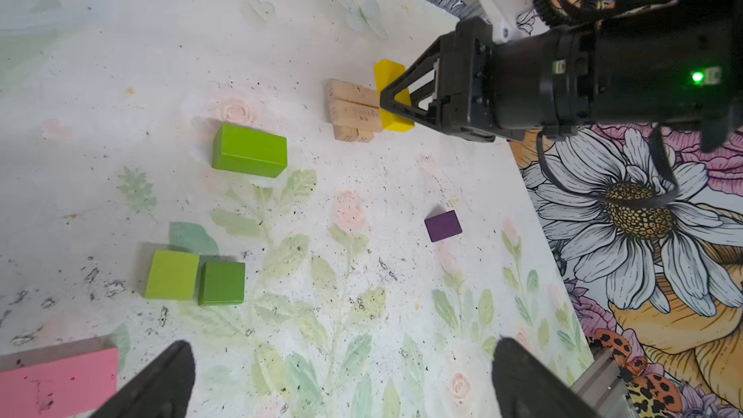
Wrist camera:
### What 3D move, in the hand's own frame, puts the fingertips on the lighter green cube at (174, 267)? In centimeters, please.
In gripper coordinates, the offset from the fingertips to the lighter green cube at (174, 267) is 12.1 centimeters left, 6.7 centimeters down and 11.7 centimeters forward.

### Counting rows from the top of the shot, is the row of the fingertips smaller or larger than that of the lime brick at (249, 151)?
The row number is larger for the fingertips.

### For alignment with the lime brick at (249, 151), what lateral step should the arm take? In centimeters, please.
The lateral shift required before the jaws line up with the lime brick at (249, 151) is 8.1 centimeters left.

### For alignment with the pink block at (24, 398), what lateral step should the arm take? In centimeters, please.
The lateral shift required before the jaws line up with the pink block at (24, 398) is 16.9 centimeters left.

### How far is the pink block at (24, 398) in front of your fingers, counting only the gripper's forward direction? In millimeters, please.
Depth-wise, along the approach, the pink block at (24, 398) lies in front of the fingers by 42 millimeters.

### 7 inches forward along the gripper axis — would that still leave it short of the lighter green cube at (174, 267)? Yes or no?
No

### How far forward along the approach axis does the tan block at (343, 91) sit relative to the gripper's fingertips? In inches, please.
The tan block at (343, 91) lies ahead of the gripper tips, along the gripper axis, by 12.6 inches.

